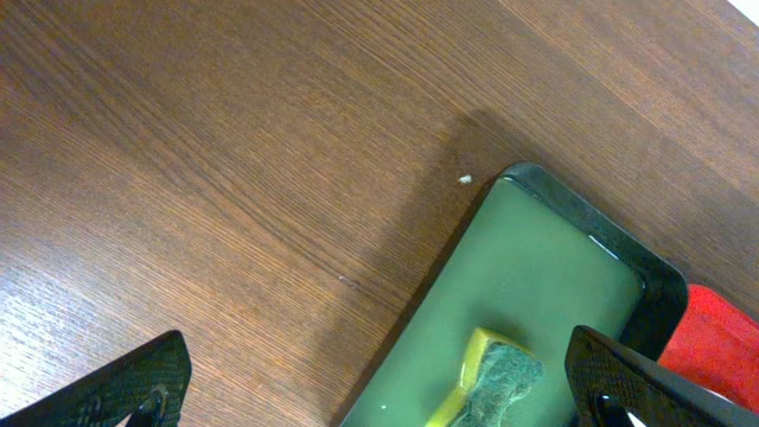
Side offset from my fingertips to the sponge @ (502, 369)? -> That's 92 mm to the right.
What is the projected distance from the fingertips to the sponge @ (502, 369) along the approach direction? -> 137 mm forward.
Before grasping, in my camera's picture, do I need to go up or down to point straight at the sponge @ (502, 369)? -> Move down in the image.
